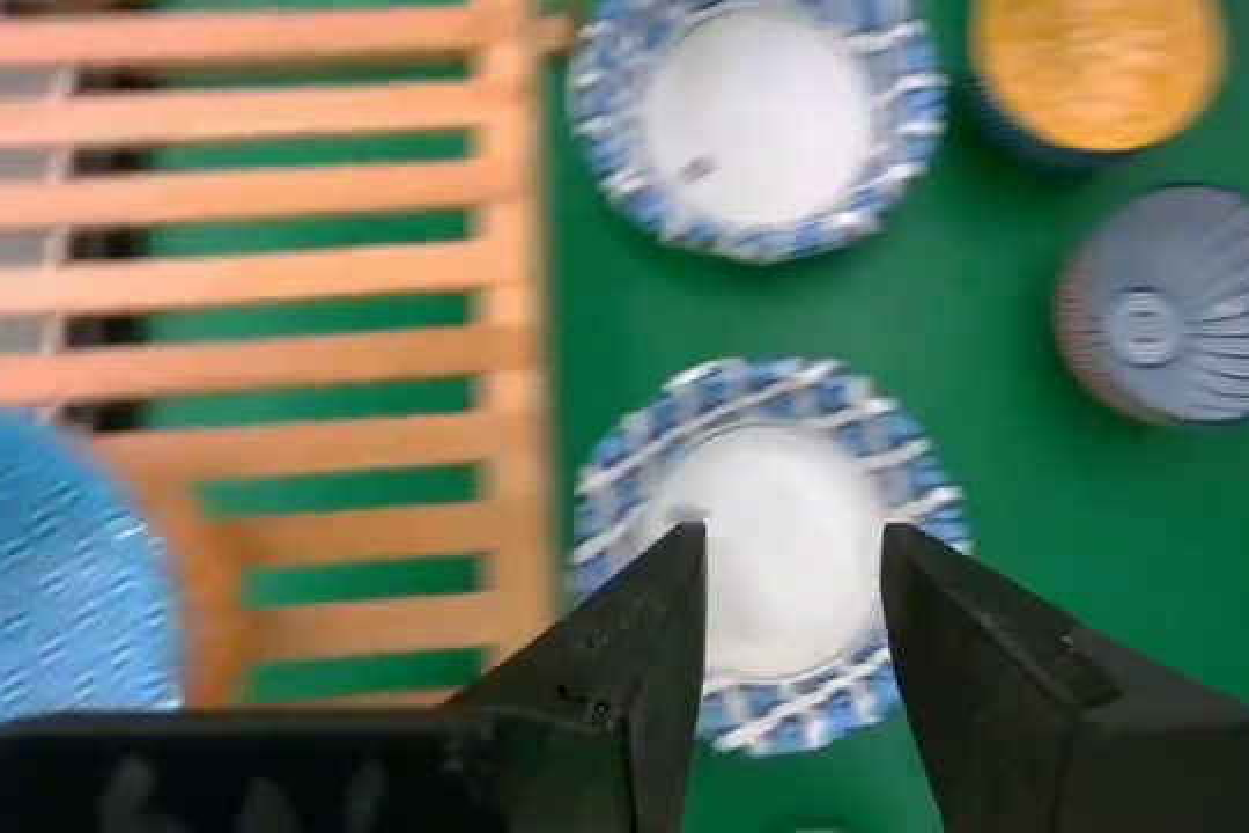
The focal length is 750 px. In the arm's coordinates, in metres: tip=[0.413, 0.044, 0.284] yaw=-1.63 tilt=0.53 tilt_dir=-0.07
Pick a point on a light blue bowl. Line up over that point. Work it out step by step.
Light blue bowl: at (82, 639)
Spot straight below the gripper: (747, 559)
Offset right in the image ~ -0.161 m
Offset up in the image ~ -0.020 m
Image right, in the arm's axes = (cos(yaw), sin(yaw)) = (cos(-1.63), sin(-1.63)) = (-0.059, -0.998)
Image up, in the arm's axes = (-sin(yaw), cos(yaw)) = (0.998, -0.059)
Move = offset right * image right + offset up * image up = -0.161 * (-0.059, -0.998) + (-0.020) * (0.998, -0.059) = (-0.010, 0.162) m
Goal = tip + move = (0.413, 0.044) + (-0.010, 0.162) = (0.403, 0.206) m
Distance to move = sqrt((-0.010)**2 + 0.162**2) = 0.162 m
Already lined up (within 0.02 m)? 0.162 >= 0.02, so no
